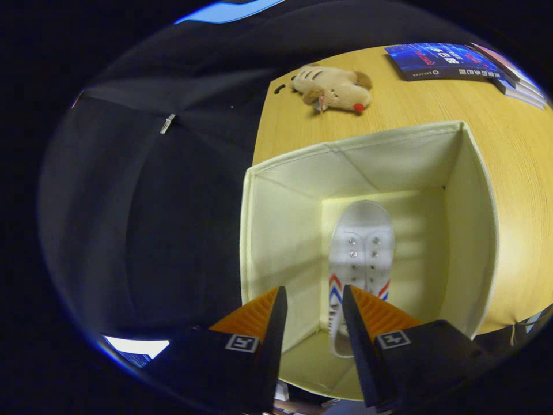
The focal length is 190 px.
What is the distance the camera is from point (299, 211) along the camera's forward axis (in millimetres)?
246

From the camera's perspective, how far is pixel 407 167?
0.146 meters

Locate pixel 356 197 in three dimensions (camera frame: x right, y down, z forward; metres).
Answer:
(0.120, -0.018, 0.265)

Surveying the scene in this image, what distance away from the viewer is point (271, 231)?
0.201 meters

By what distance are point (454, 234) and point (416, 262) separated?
7.5 cm

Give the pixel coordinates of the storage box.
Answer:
(476, 219)

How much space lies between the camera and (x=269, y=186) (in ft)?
0.674

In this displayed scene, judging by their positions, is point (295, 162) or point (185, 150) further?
point (185, 150)

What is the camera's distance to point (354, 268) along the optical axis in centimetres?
21.0

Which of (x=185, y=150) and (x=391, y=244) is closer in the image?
(x=391, y=244)

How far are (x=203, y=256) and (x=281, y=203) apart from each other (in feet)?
2.286

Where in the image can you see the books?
(459, 63)

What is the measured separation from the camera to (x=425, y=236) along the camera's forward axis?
0.637ft

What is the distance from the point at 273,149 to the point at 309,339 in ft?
1.523

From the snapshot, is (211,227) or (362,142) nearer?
(362,142)

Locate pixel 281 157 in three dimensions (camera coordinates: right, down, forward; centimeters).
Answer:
(0.3, -5.1, 16.2)

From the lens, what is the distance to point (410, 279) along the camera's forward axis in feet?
0.643

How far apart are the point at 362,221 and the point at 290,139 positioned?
29.3 cm

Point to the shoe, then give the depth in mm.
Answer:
(360, 253), 208 mm

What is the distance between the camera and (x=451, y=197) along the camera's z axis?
0.148 metres
